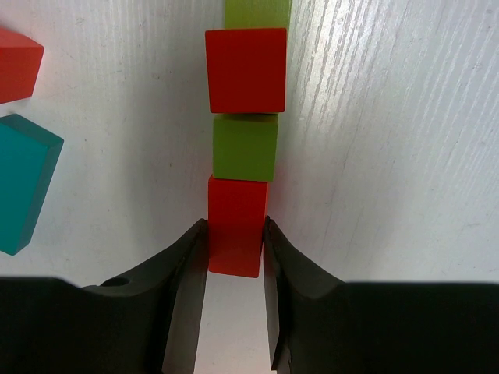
Q1. Making a collage where they overlap and the real depth order is kept, which of the red cube at pixel (245, 58) or the teal bar at pixel (30, 148) goes behind?
A1. the teal bar

Q2. Suppose a robot labels objects in order along a horizontal pass, and the red cube at pixel (245, 58) gets an earlier label than the teal bar at pixel (30, 148). Did it start at the right or left?
A2. right

Q3. If each object's y is its pixel distance from the top edge of the image, which is farther from zero, the green cube at pixel (245, 138) or the red cube at pixel (245, 58)?
A3. the green cube

Q4. In a left-right mirrored copy of the photo, which side of the teal bar at pixel (30, 148) is the red cube at pixel (245, 58) on, right or left?
A4. left

Q5. If the image is revealed gradually from the bottom up, which of the green cube at pixel (245, 138) or the red cube at pixel (245, 58) appears first?
A5. the green cube

